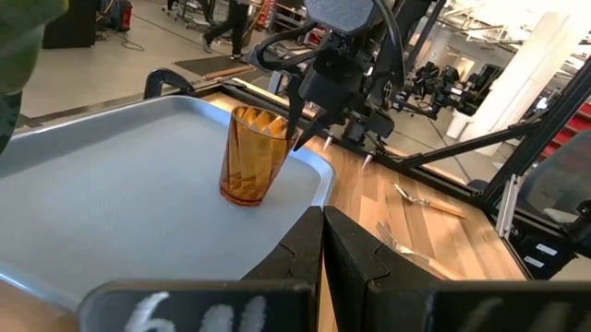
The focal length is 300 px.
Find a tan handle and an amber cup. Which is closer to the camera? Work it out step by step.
Tan handle: at (441, 207), depth ≈ 64.9 cm
Amber cup: at (259, 146), depth ≈ 35.3 cm
Depths: 35.3 < 64.9
Answer: amber cup
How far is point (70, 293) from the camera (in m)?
0.22
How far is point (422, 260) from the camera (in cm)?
44.8
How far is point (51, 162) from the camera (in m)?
0.34
